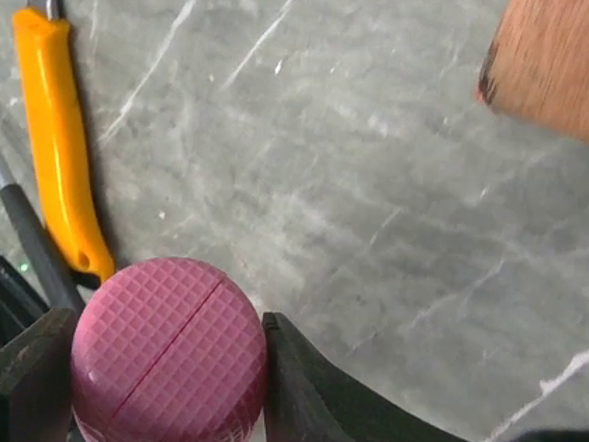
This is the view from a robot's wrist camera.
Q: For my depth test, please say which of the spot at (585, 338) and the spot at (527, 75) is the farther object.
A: The spot at (585, 338).
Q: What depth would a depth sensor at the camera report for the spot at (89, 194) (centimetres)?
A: About 27.2cm.
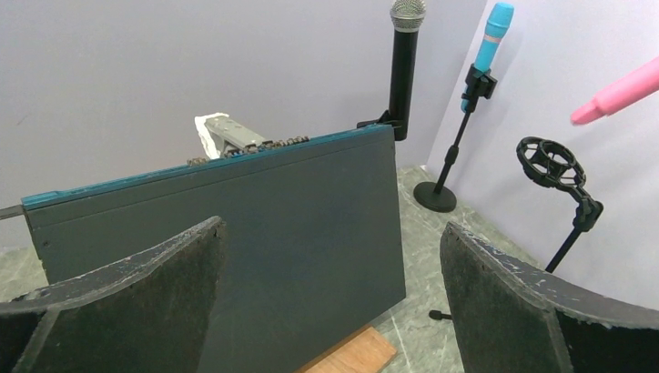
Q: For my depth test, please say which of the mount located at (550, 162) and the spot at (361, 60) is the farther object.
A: The spot at (361, 60).
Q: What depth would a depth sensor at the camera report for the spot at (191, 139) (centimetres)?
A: About 69.6cm.
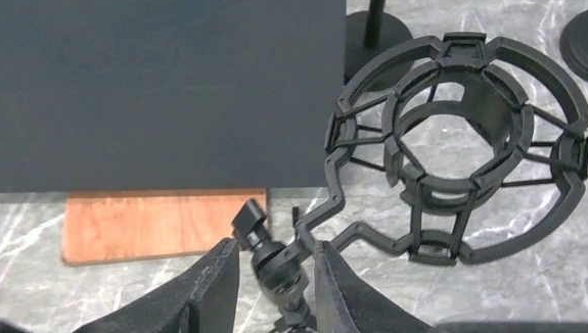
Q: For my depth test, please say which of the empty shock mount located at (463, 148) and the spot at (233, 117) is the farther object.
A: The empty shock mount located at (463, 148).
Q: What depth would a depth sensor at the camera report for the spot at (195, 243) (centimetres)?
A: About 45.8cm.
